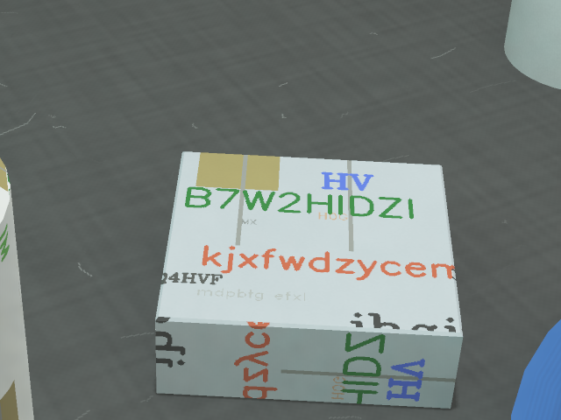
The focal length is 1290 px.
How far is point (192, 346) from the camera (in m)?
0.347
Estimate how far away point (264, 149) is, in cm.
45.8
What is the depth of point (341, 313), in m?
0.346
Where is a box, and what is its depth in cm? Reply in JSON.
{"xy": [308, 283], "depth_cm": 35.5}
